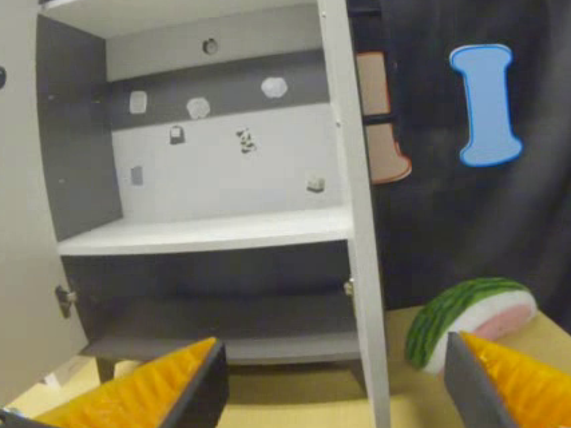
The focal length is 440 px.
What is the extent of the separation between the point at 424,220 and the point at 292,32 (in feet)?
1.83

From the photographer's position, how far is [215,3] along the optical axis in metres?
0.70

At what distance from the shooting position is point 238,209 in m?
0.89

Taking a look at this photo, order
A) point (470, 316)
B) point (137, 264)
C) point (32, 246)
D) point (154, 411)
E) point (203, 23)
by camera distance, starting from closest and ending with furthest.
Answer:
1. point (154, 411)
2. point (32, 246)
3. point (470, 316)
4. point (203, 23)
5. point (137, 264)

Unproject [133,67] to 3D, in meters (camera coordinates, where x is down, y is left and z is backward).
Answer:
(-0.345, 0.335, -0.828)

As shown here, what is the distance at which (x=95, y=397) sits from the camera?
0.359 ft

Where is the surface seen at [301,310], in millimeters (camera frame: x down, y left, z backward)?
(214, -28, -811)

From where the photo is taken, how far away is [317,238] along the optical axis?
2.081 feet

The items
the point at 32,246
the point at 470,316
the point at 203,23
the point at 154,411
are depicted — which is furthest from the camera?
the point at 203,23

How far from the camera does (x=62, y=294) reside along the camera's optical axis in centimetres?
64.5

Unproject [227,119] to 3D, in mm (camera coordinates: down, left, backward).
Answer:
(-215, 120, -846)

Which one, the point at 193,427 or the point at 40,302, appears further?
the point at 40,302

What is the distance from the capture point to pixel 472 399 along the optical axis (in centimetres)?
11.5

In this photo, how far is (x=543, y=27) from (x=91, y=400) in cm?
114.7

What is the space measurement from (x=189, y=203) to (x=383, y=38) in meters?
0.59

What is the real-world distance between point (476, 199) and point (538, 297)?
0.38 meters

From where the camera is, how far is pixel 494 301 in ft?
2.41

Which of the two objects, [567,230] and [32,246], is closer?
[32,246]

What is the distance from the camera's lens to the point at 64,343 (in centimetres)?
62.9

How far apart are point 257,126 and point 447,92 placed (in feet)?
1.43

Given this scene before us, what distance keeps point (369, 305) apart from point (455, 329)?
1.552 feet

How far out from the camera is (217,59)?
2.679 ft

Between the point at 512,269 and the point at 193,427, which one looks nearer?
the point at 193,427
